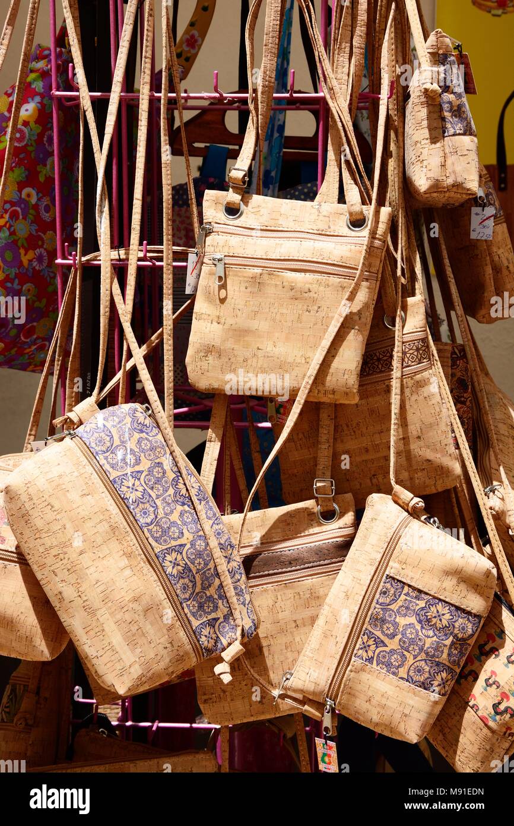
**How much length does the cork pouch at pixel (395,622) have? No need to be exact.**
It comes to about 21 centimetres.

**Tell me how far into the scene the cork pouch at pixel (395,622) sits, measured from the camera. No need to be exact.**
Roughly 104 centimetres.

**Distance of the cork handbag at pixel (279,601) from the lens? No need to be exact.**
Approximately 109 centimetres.

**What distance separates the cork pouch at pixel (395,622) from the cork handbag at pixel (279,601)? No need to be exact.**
I get 11 centimetres.

